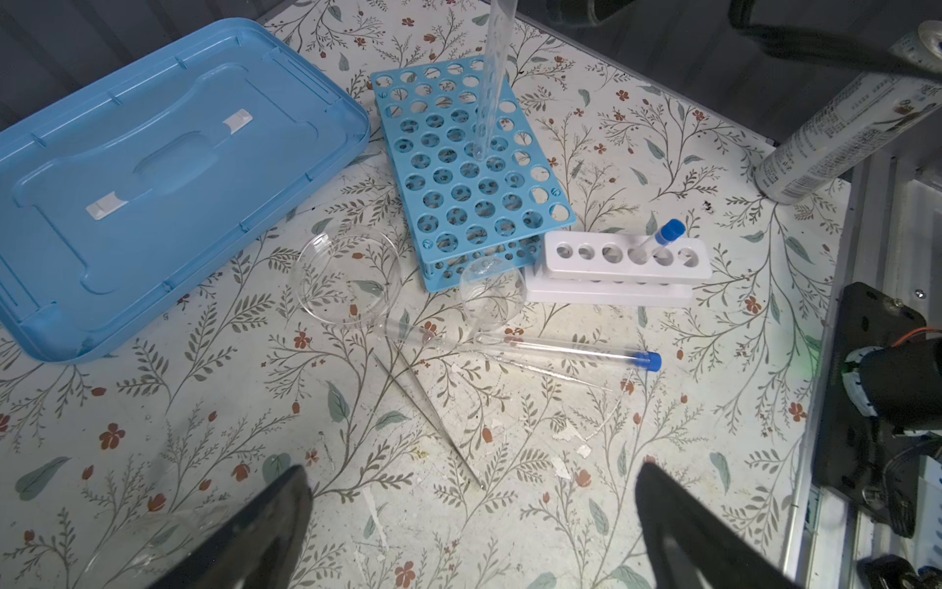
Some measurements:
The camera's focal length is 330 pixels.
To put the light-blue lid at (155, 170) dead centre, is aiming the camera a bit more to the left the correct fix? yes
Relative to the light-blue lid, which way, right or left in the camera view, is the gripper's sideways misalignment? right
